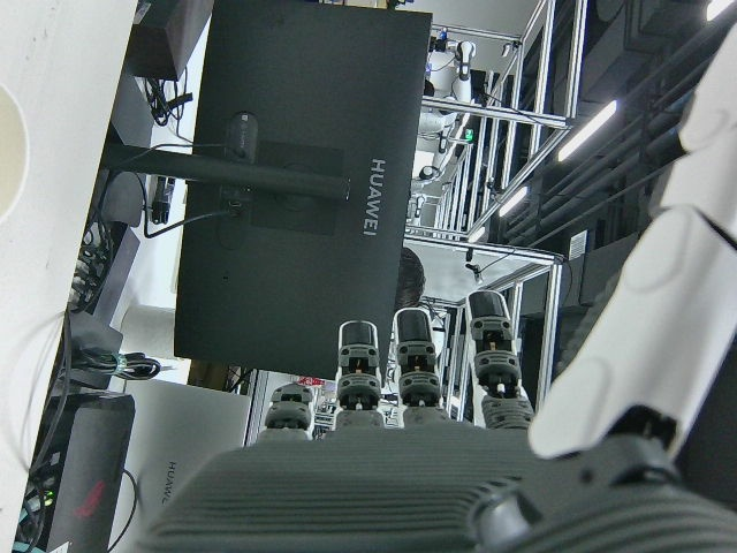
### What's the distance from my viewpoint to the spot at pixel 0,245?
17.1 inches.

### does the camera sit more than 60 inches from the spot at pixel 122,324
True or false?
False.

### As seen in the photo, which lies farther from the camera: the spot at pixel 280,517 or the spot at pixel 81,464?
The spot at pixel 81,464.

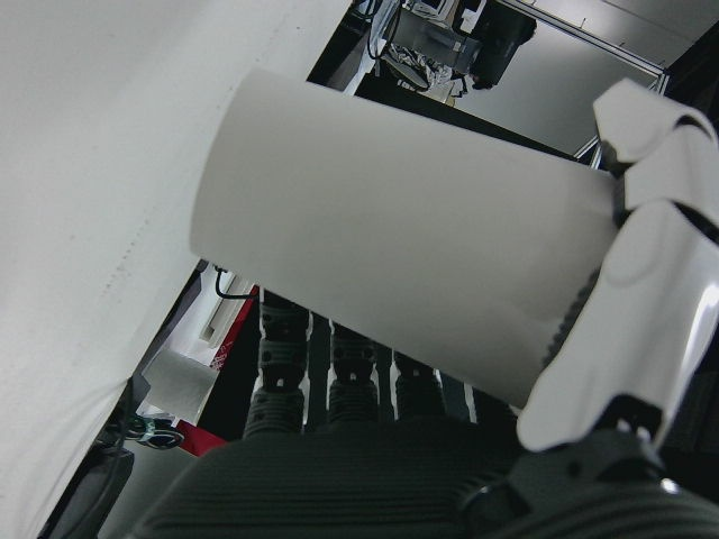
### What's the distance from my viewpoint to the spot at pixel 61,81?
8.3 inches.

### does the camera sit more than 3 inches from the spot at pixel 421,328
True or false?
True.

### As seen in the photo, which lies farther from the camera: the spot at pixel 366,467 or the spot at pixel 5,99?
The spot at pixel 5,99.

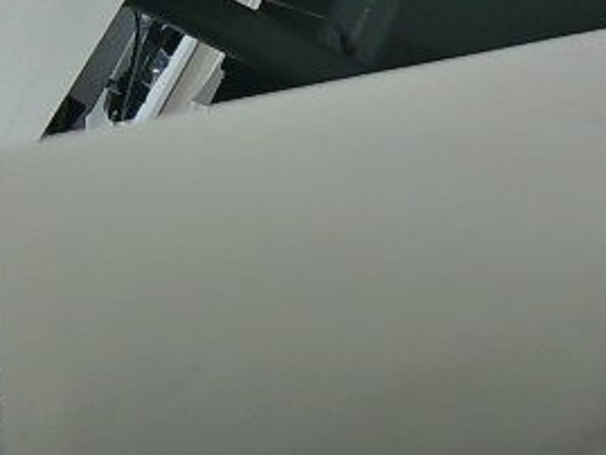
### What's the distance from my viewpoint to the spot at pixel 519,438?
4.2 inches.

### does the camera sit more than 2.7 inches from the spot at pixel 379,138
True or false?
True.

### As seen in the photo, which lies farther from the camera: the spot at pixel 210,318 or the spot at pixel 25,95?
The spot at pixel 25,95.

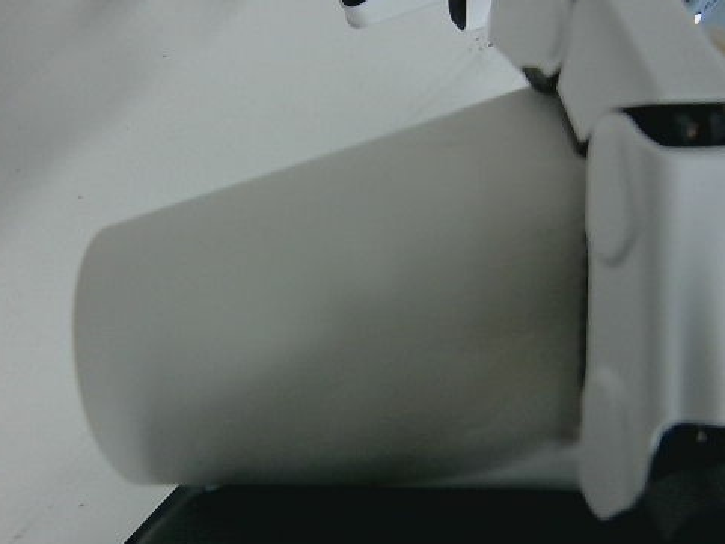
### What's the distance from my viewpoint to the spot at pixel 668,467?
3.2 inches.

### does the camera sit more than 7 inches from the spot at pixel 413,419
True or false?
False.

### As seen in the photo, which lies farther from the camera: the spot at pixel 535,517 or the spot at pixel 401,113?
The spot at pixel 401,113.

